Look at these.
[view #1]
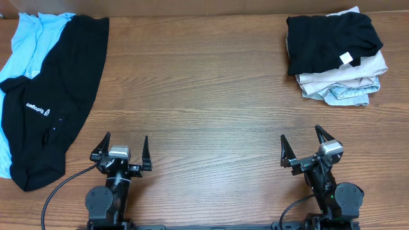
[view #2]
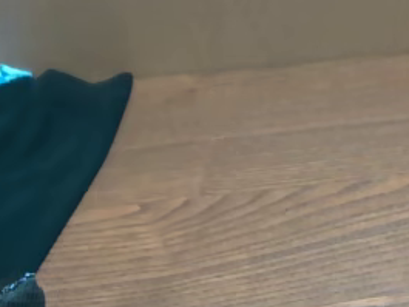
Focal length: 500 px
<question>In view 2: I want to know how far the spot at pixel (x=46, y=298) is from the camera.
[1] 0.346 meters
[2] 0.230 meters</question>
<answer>[1] 0.346 meters</answer>
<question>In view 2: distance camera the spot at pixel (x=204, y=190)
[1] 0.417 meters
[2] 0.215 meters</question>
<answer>[1] 0.417 meters</answer>
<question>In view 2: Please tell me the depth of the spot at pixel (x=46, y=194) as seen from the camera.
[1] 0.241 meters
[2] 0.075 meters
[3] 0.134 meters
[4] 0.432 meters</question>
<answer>[4] 0.432 meters</answer>
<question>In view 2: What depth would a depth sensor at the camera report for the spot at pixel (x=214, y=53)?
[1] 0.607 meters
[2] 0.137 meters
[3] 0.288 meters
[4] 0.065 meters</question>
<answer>[1] 0.607 meters</answer>
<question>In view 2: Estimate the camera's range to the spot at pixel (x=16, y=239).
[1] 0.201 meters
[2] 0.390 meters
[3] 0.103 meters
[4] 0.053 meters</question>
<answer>[2] 0.390 meters</answer>
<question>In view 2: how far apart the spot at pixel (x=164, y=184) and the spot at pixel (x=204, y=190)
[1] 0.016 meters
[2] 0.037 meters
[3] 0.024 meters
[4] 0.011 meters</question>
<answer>[2] 0.037 meters</answer>
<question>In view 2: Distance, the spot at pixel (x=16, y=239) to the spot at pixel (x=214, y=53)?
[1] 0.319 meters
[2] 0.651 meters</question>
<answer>[1] 0.319 meters</answer>
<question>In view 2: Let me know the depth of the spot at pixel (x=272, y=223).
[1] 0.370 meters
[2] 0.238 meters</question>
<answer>[1] 0.370 meters</answer>
